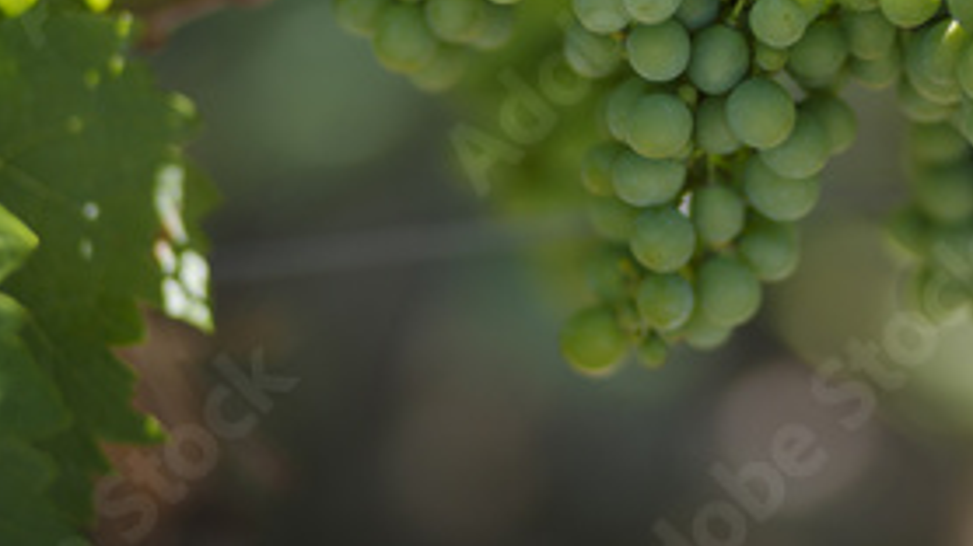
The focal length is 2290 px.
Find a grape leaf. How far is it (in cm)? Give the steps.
Position in the image: (71, 194)
Endpoints: (36, 8), (82, 505)
Span in pixels = sqrt((82 - 36)^2 + (505 - 8)^2) = 499 px
Actual span: about 8.2 cm
Depth = focal length * actual span / span in pixels = 2290 * 8.2 / 499 = 37.6 cm
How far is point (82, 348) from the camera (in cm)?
38.3
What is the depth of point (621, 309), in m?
0.379
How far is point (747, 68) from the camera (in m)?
0.350
